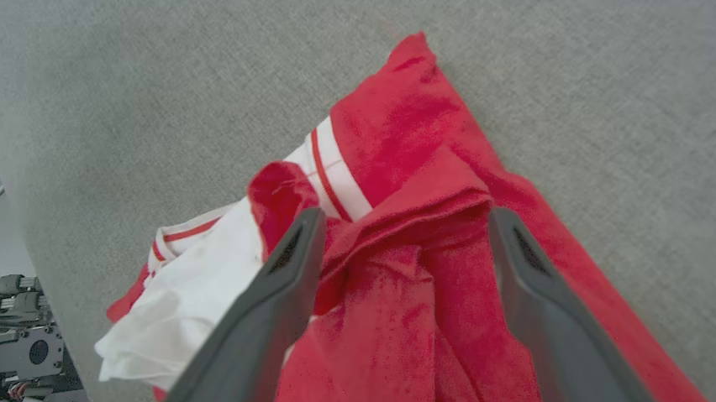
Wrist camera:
**Depth to the spot at x=507, y=133, please. (in millimetres)**
Approximately 171mm

**Which one is more distant from the lens: the spot at x=602, y=368 or the spot at x=521, y=181?**
The spot at x=521, y=181

**How much distance separates the camera from the spot at x=131, y=355 in millimetres?**
Approximately 162mm

**Say the depth of the spot at x=406, y=174. (in millimetres)**
Approximately 155mm

**Quick check: how far is the spot at x=131, y=355 from the spot at x=507, y=133 in millimetres?**
Approximately 173mm

**What distance separates the spot at x=625, y=178 from the camera in millimetres?**
Approximately 152mm

